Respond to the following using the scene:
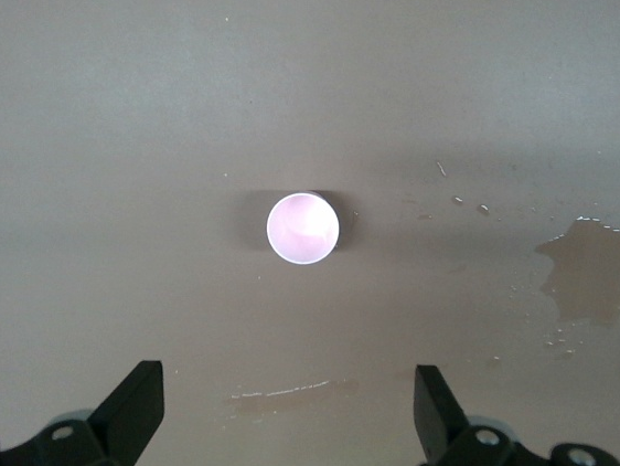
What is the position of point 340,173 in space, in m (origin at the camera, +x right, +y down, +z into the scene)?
(0.037, -0.072, 0.518)

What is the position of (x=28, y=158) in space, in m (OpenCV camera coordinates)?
(-0.347, -0.092, 0.527)

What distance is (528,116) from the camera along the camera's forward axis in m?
0.493

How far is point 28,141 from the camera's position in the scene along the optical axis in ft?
1.710

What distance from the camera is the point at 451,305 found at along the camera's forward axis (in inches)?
21.96

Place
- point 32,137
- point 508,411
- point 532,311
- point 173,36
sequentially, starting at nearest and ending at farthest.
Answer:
point 173,36 < point 32,137 < point 532,311 < point 508,411

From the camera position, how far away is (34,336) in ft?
1.937

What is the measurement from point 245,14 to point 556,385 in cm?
62.4

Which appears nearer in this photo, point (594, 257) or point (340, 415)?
point (594, 257)

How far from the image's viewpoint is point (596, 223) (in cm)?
52.2

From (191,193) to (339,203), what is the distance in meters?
0.183

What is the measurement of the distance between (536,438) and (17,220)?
76.7 centimetres

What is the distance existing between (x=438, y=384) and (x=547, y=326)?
51.5 cm

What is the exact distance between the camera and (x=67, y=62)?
0.495 m

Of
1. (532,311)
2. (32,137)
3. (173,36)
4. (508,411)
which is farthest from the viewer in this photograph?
(508,411)

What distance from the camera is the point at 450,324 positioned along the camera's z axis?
565 mm

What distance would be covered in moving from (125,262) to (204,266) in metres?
0.104

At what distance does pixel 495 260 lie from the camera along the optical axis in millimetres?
540

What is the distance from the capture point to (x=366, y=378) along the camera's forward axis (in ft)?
1.936

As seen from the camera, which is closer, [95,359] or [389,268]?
[389,268]

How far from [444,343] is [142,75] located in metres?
0.507

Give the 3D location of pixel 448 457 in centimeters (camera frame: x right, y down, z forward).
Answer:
(3.2, 5.2, 9.8)

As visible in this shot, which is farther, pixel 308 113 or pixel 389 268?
pixel 389 268
